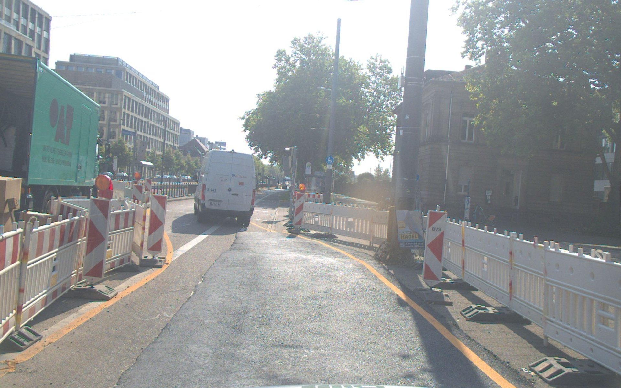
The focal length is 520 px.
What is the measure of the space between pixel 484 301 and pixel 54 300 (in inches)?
234

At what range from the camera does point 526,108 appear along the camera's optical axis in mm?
33241

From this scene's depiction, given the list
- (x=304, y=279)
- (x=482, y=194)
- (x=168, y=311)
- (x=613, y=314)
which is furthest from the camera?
(x=482, y=194)

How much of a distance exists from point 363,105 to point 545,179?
21.6 meters

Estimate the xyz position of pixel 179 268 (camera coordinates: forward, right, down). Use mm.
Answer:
(9831, -2561, 1401)

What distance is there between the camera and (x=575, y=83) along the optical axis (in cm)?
2821

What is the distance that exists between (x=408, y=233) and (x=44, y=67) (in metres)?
8.56

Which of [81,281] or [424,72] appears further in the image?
[424,72]

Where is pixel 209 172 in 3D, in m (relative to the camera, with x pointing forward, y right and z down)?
(18.34, -3.73, -0.63)

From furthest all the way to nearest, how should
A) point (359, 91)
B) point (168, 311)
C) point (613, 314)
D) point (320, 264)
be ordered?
point (359, 91)
point (320, 264)
point (168, 311)
point (613, 314)

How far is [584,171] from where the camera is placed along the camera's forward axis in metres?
40.4

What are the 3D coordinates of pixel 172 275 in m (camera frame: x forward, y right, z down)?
(9.40, -2.58, 1.45)

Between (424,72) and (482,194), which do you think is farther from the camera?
(482,194)

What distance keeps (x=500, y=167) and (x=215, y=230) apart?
2873cm

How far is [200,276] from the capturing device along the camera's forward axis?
9.35m

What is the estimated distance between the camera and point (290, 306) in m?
6.86

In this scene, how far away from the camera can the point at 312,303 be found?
701 cm

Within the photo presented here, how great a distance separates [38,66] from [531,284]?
10050mm

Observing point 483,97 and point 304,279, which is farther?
point 483,97

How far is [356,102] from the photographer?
56.5m

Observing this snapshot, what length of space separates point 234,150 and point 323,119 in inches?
1366

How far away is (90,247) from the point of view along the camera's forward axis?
280 inches

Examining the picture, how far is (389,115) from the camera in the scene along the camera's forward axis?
59.4 meters
